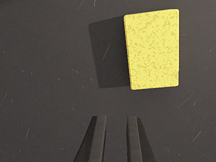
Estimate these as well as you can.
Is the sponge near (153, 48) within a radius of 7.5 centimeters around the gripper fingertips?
no
